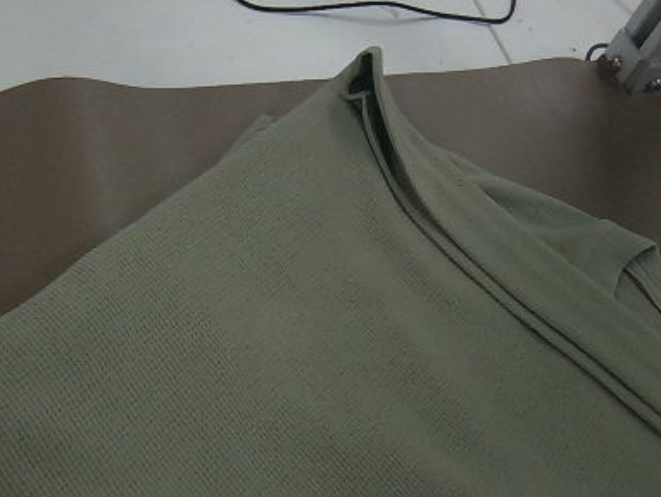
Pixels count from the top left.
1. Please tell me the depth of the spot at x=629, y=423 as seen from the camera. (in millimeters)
360 millimeters
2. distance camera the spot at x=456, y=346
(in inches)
14.2 inches
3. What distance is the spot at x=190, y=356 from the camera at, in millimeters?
326 millimeters
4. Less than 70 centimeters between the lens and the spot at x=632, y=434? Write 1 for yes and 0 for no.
1
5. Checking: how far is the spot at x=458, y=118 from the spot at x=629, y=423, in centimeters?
18.4 centimeters
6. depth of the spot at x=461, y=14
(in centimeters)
67.5 centimeters
